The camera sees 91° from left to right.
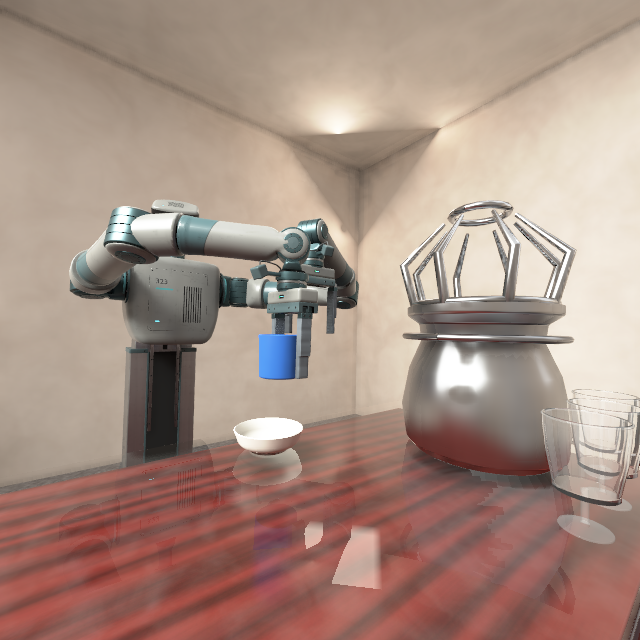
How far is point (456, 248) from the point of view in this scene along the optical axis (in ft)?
9.398

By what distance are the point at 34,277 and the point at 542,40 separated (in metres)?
3.741

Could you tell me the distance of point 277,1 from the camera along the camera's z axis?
1.892 m

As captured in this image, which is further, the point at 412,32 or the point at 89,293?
the point at 412,32

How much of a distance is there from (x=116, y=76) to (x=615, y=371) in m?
4.051

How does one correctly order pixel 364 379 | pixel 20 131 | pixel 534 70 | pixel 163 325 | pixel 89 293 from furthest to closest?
pixel 364 379 > pixel 534 70 > pixel 20 131 > pixel 163 325 > pixel 89 293

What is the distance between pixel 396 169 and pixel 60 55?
9.631 ft

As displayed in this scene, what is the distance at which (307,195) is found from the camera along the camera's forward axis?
11.203ft

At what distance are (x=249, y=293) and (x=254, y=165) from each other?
2330mm

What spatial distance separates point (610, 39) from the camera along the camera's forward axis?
6.780 feet

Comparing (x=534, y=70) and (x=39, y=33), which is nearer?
(x=39, y=33)

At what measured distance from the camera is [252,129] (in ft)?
9.914

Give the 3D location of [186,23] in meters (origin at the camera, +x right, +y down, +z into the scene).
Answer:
(-0.872, -1.937, 2.041)

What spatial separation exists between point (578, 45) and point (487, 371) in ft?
9.663

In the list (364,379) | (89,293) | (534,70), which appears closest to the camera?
(89,293)

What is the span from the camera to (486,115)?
8.828ft

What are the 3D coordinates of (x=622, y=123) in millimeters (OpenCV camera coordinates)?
(1943, -1262, 2006)

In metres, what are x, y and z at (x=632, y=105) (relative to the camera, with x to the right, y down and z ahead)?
(1.973, -1.354, 1.972)

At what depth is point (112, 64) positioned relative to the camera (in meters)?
2.330

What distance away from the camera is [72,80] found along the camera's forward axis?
2.184 meters

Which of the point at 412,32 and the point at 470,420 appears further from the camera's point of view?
the point at 412,32

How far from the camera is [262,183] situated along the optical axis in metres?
3.081

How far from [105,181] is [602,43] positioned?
3.578m
